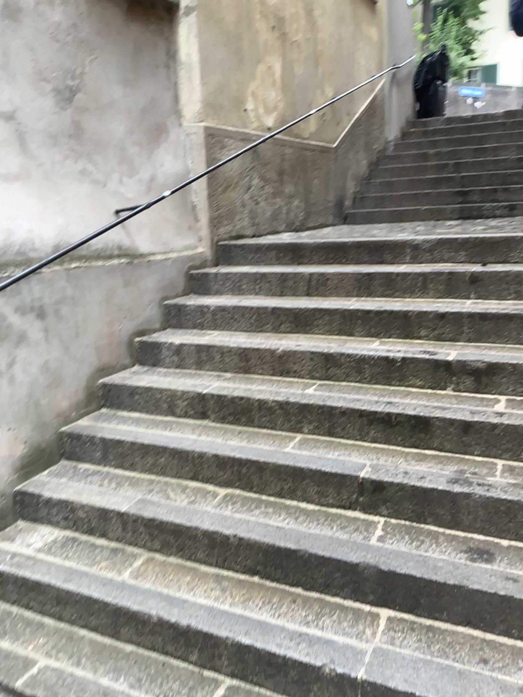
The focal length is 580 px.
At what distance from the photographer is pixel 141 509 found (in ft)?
7.72

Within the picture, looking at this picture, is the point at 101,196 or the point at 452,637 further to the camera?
the point at 101,196

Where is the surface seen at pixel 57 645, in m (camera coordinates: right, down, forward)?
(-0.72, 1.08, 2.06)

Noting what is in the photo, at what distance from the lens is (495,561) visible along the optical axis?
191 cm

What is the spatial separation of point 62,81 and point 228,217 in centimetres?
152

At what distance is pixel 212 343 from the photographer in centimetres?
313

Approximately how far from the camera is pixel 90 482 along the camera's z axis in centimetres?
261

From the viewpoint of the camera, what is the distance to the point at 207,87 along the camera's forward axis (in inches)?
154

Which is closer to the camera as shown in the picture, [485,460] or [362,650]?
[362,650]

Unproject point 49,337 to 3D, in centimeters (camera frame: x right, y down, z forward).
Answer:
(-102, -2, 282)

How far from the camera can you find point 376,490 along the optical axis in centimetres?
221

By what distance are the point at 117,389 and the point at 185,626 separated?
1395 mm

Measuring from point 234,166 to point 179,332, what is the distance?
60.9 inches

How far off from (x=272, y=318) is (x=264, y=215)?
157 centimetres

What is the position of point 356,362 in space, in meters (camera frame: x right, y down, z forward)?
(0.48, 0.11, 2.88)

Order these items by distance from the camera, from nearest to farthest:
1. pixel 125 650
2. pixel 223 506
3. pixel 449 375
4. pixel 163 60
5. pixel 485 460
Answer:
pixel 125 650
pixel 485 460
pixel 223 506
pixel 449 375
pixel 163 60

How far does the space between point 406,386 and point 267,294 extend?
1.19 metres

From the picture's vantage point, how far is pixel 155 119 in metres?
3.63

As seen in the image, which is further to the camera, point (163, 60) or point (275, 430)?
point (163, 60)

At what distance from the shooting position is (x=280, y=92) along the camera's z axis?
4.86 metres

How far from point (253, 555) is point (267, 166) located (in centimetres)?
329

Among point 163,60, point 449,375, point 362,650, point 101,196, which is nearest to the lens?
point 362,650

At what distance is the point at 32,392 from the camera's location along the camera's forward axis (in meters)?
2.72
